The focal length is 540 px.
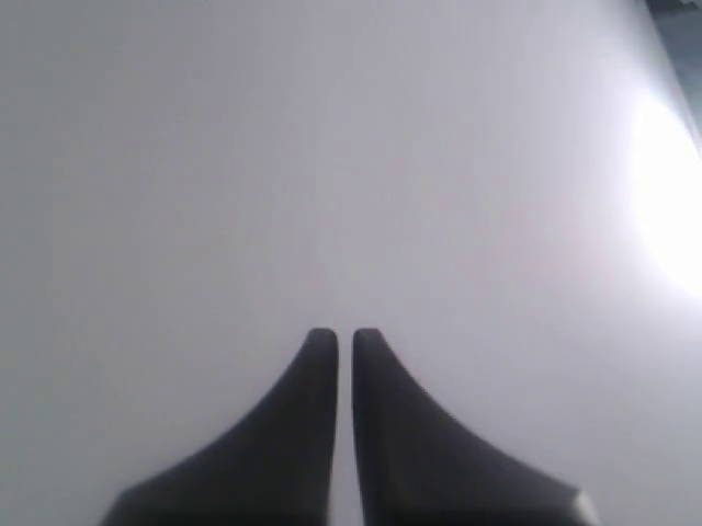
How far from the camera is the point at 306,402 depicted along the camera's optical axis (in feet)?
0.270

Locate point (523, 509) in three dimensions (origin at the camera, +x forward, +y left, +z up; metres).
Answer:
(0.052, -0.017, -0.026)

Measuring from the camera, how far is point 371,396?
87 millimetres

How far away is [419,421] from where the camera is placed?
7.7 centimetres

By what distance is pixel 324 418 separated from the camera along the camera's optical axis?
7.7 cm

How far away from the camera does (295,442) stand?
0.070 m

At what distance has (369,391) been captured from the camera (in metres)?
0.088

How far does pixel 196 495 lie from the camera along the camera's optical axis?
0.054 metres

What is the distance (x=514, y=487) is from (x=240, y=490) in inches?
1.13

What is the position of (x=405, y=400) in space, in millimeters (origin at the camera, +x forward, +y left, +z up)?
(83, -9, -25)

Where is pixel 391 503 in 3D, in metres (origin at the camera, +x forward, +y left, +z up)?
(0.052, -0.004, -0.025)

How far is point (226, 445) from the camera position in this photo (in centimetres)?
6.9

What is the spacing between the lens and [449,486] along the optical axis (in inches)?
2.25
